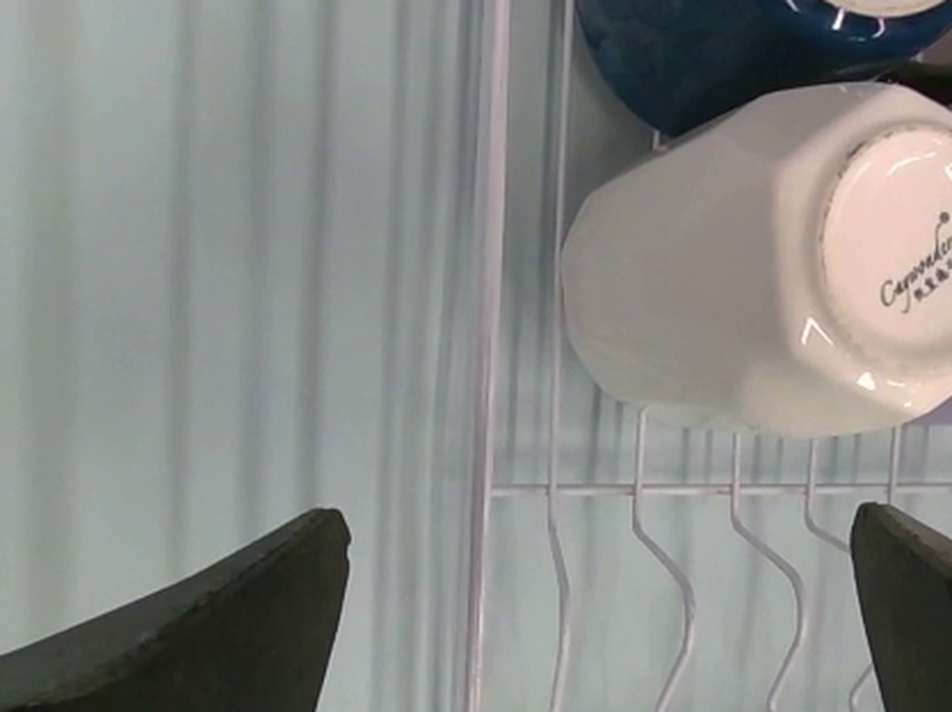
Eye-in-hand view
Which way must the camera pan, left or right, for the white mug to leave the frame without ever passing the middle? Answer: left
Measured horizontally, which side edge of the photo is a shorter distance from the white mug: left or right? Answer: right
